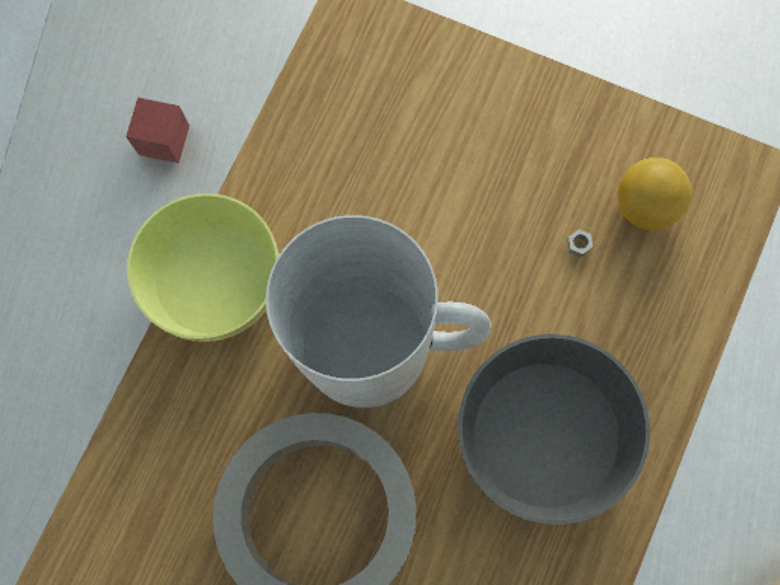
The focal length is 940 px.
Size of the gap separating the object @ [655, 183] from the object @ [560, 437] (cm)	7.9 cm
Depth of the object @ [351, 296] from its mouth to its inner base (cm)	9.9 cm
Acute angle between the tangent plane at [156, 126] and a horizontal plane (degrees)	0°
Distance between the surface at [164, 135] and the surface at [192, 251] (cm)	6.7 cm
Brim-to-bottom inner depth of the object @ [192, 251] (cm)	2.5 cm
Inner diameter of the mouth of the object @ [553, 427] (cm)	9.3 cm
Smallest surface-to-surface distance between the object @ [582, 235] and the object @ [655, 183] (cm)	2.0 cm
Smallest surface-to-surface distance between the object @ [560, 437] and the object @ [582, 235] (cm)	6.1 cm
